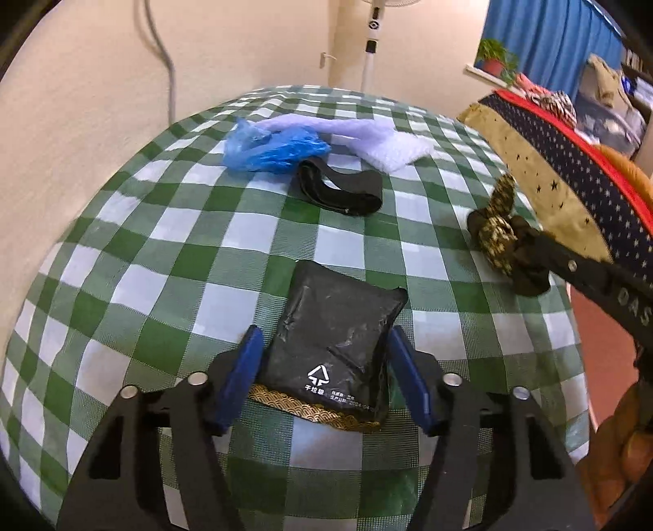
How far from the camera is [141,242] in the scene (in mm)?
142

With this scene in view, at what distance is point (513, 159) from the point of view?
0.541m

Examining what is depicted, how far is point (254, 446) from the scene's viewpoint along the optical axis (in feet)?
0.288

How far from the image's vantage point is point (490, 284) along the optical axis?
0.516 ft

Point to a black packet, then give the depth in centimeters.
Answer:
(338, 339), 11.8 centimeters

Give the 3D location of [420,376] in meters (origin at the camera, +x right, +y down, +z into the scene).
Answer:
(0.033, 0.038, 0.078)

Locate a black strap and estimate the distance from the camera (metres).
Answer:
(343,191), 0.173 metres

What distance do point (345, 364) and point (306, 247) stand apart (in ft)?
0.259

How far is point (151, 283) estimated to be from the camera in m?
0.127

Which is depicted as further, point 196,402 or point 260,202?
point 260,202

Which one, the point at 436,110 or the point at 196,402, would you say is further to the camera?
the point at 436,110

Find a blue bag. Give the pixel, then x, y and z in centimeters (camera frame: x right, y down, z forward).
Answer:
(269, 148), at (-4.6, -9.4, 18.1)

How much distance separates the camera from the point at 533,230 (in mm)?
125

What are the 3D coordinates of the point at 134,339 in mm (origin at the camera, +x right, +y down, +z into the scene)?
(-105, 39, 104)

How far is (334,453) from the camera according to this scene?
0.091 m

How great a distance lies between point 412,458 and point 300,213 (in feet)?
0.552

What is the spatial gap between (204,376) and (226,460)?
0.050 meters

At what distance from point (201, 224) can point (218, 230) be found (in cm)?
1.5

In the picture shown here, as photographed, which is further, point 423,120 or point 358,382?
point 423,120

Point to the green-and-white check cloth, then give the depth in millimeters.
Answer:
(171, 261), 139 millimeters

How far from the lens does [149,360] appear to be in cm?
10.0

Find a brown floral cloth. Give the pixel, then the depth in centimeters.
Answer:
(497, 228), 14.7 centimeters
